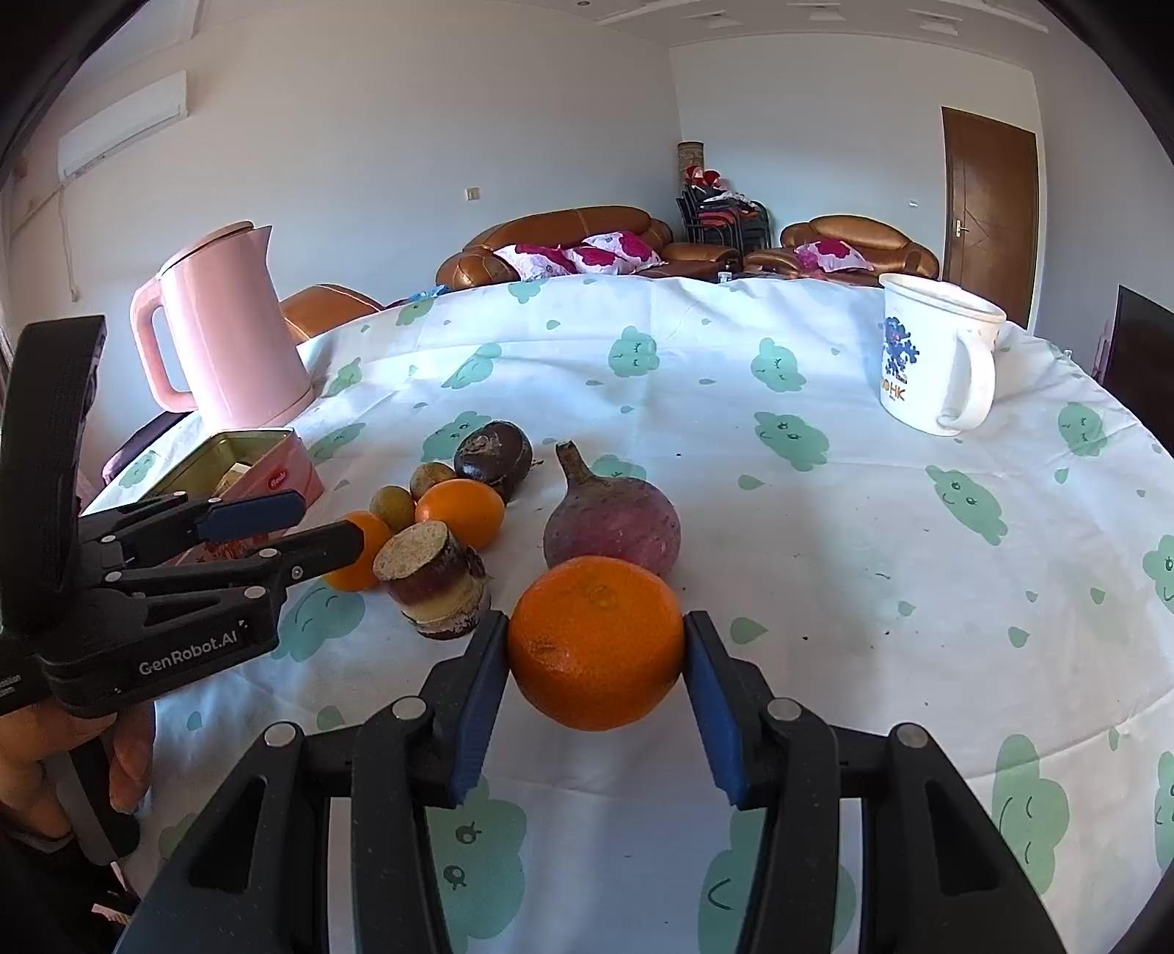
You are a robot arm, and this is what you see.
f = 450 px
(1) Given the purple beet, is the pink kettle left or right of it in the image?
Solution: left
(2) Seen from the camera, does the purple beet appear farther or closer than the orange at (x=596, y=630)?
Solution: farther
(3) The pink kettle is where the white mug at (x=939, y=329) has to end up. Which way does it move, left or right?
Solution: left
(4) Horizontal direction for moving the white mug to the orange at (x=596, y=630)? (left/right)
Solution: left
